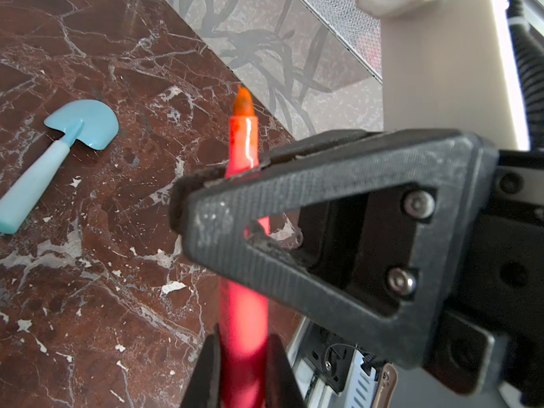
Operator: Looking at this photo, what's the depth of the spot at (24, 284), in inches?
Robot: 9 inches
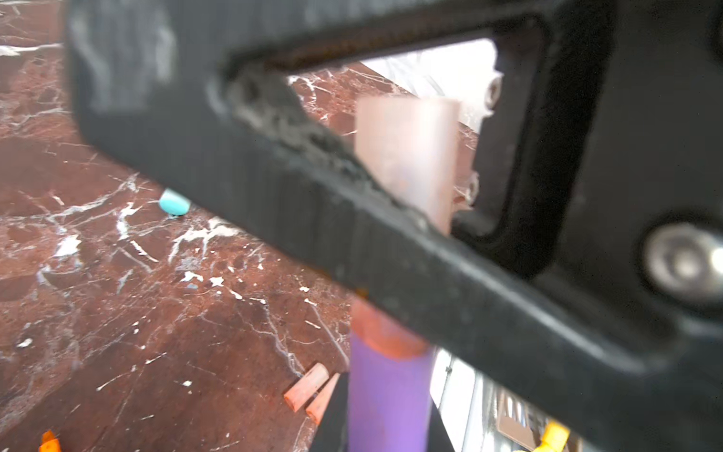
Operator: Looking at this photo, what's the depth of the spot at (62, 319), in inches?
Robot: 11 inches
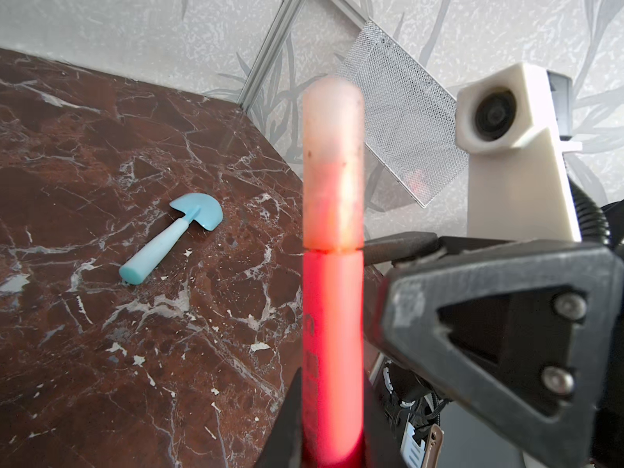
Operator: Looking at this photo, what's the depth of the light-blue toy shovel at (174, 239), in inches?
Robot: 14 inches
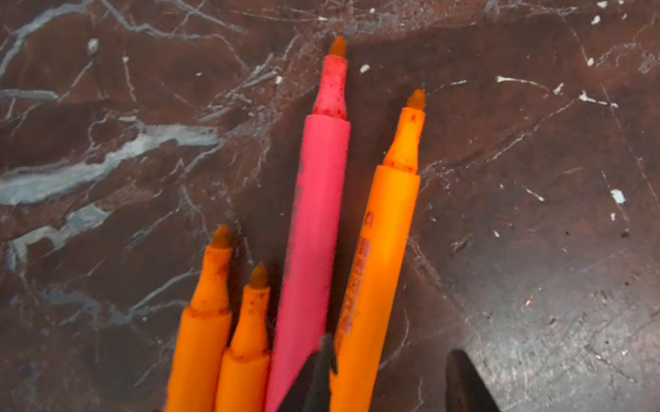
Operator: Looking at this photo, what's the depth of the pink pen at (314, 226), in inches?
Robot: 5 inches
